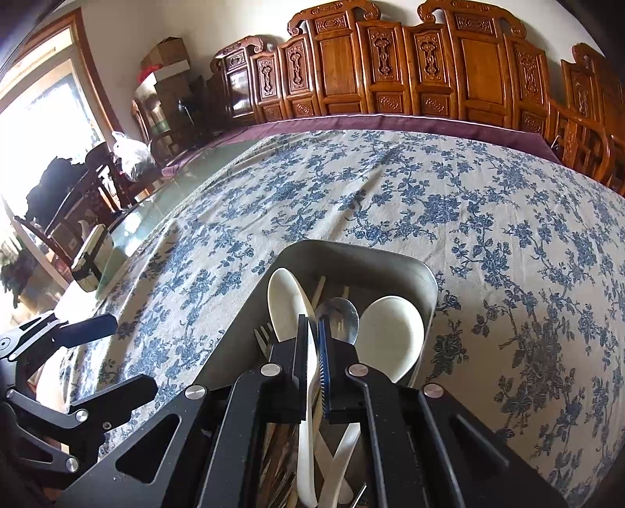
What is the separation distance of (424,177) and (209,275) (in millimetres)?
325

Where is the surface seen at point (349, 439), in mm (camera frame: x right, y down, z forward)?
(23, 104, 114)

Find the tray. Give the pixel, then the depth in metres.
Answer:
(391, 262), 0.166 metres

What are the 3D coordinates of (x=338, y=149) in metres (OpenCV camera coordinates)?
(0.054, -0.229, 0.440)

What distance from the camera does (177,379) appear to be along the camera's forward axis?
0.620 feet

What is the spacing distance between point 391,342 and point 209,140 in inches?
66.05

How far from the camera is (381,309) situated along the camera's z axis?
0.529 ft

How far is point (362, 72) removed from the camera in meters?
0.859

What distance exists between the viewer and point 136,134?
50.77 inches

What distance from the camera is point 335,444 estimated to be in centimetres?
12.6

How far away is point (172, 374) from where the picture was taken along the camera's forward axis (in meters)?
0.193

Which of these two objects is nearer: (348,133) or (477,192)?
(477,192)

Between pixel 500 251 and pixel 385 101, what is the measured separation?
3.412 ft

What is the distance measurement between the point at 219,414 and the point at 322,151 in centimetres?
47.4

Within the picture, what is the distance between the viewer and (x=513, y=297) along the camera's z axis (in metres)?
0.160

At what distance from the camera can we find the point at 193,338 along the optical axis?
218 millimetres

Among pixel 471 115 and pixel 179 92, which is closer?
pixel 471 115

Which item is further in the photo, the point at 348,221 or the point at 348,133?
the point at 348,133
